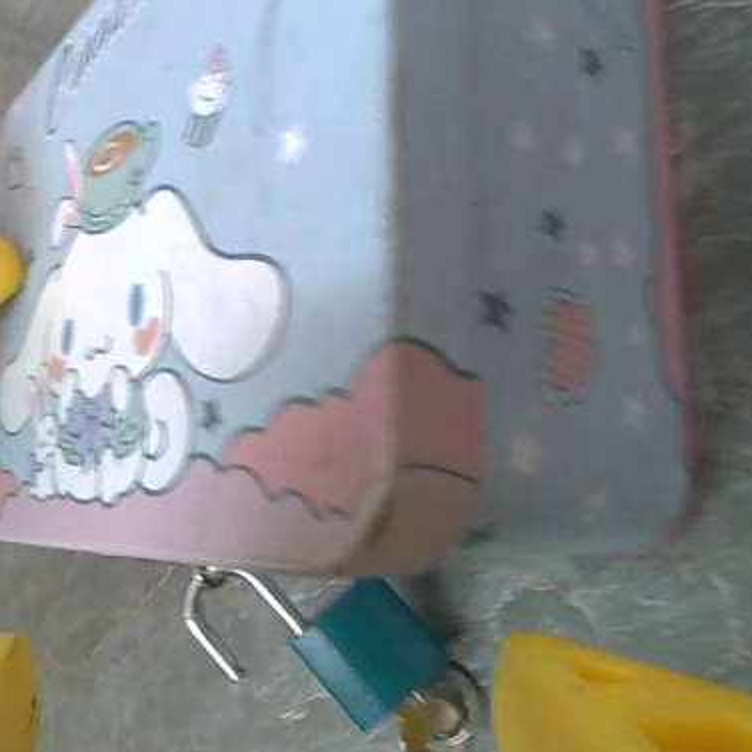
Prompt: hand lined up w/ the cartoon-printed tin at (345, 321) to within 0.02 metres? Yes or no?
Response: No.

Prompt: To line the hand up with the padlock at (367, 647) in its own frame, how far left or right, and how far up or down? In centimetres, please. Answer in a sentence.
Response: To center the padlock at (367, 647) on the tool axis, the gripper moves 2.1 centimetres right and 4.7 centimetres down.

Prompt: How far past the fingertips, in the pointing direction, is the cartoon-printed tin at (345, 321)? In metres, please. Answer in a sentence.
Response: The forward distance from the fingertips along the tool axis to the cartoon-printed tin at (345, 321) is 0.020 metres.

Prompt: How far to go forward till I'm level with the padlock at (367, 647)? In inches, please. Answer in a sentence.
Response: The remaining forward travel before the fingers are even with the padlock at (367, 647) is 2.0 inches.

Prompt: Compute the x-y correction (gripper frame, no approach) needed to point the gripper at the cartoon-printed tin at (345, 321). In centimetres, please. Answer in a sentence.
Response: In the tool frame, pointing the fingers straight at the cartoon-printed tin at (345, 321) calls for a shift of 1.0 centimetres right and 3.7 centimetres up.

